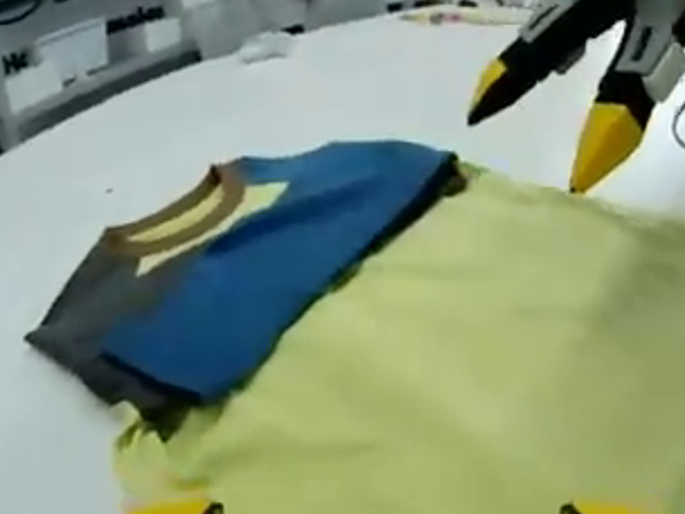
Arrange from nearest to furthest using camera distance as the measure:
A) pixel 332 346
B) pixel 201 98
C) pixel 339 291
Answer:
pixel 332 346, pixel 339 291, pixel 201 98

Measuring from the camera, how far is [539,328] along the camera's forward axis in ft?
0.77

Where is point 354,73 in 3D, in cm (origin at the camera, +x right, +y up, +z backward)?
(1.5, 31.6, -78.2)

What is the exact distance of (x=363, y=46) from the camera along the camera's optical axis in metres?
1.03

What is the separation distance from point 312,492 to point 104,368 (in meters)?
0.14

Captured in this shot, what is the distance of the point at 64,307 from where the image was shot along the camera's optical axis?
0.978ft

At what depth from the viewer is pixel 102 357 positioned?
23.9cm

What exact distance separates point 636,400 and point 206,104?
2.385ft

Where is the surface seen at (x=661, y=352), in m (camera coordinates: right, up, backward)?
(0.164, -0.048, -0.205)

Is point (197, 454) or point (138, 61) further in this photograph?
point (138, 61)

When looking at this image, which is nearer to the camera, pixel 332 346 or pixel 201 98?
pixel 332 346

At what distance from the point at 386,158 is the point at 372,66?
1.632 feet

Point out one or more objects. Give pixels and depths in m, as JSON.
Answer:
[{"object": "yellow-green template", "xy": [463, 431], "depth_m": 0.190}, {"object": "folded blue garment", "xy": [269, 260], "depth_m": 0.307}]

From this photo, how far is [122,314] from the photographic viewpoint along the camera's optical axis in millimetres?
280

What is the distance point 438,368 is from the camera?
0.729ft

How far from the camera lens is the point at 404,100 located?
605mm

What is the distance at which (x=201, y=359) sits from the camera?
23.3 centimetres

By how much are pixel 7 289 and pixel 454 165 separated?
0.40m
